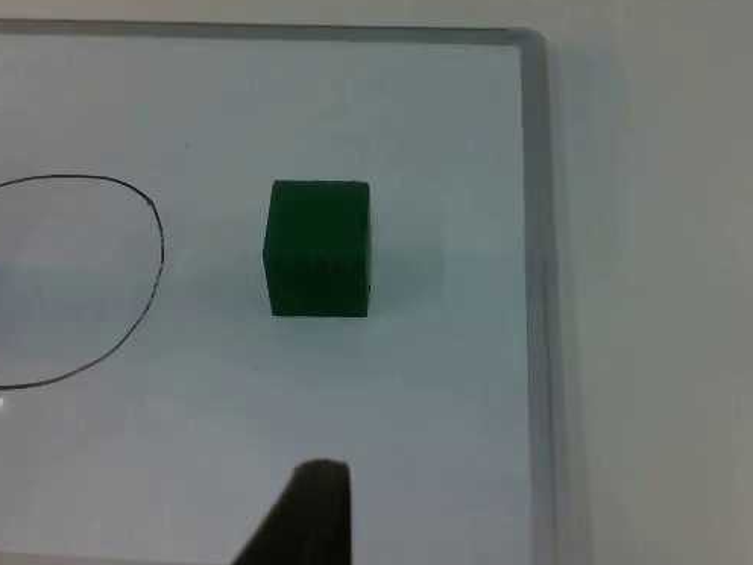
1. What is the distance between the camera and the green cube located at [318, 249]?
435 mm
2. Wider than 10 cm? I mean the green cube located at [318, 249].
no
